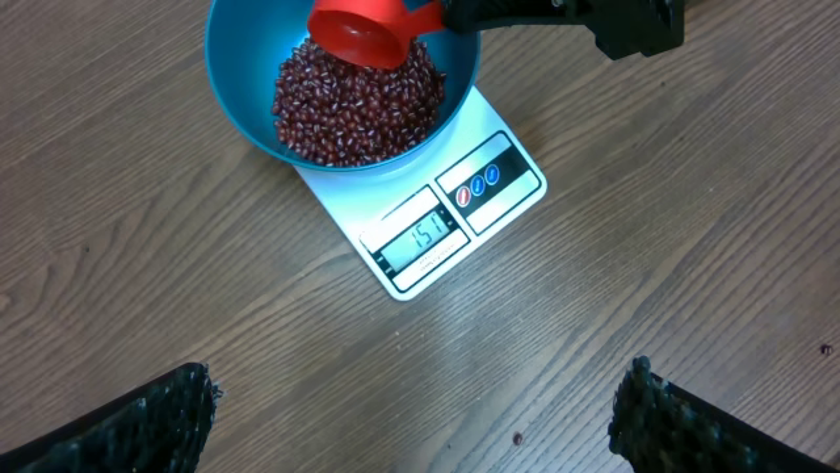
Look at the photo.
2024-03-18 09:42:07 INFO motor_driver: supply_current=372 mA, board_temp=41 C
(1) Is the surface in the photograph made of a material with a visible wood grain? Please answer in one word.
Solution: Yes
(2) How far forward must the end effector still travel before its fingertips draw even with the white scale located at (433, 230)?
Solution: 22.9 cm.
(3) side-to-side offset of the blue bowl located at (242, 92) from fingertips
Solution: Left: 11.9 cm.
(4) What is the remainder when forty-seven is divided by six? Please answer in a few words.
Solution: The remainder is five
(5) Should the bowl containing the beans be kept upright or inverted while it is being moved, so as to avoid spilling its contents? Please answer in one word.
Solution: Upright
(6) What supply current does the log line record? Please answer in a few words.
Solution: 372 mA
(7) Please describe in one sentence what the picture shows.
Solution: A black gripper holds a red scoop over a blue bowl of small dark red beans, which rests on a white digital scale on a wooden surface.
